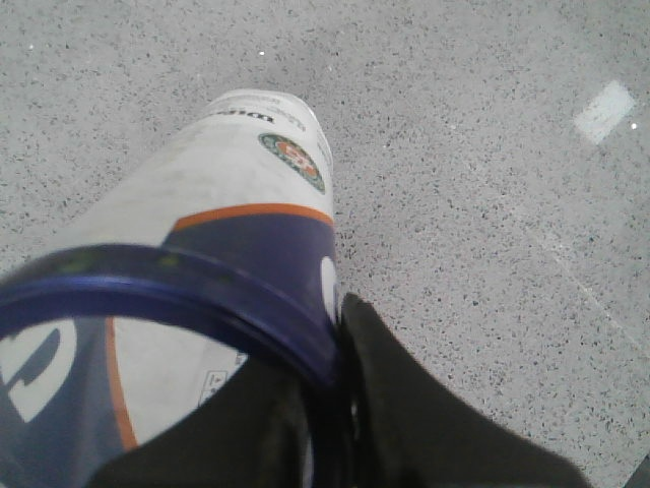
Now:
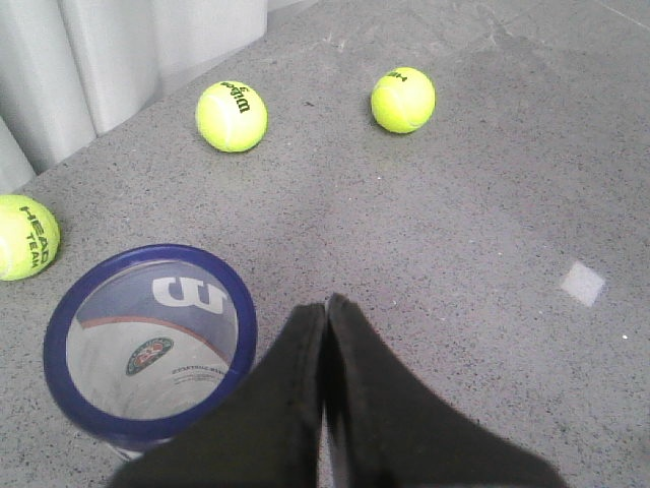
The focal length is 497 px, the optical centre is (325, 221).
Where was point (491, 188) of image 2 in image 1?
out of view
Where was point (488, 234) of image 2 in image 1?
out of view
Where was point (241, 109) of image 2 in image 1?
out of view
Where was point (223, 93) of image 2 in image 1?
out of view
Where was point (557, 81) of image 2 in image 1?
out of view
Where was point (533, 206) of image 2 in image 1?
out of view
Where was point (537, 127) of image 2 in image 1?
out of view
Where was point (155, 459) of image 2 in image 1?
on the gripper
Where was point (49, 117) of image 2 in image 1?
out of view
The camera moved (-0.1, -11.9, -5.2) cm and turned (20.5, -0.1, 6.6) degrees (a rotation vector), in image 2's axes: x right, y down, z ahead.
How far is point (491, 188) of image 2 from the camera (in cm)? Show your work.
Match in image 1: out of view, so can't triangulate
Estimated depth ≈ 52.4 cm
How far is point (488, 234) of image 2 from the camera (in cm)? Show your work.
Match in image 1: out of view, so can't triangulate
Estimated depth ≈ 49.2 cm
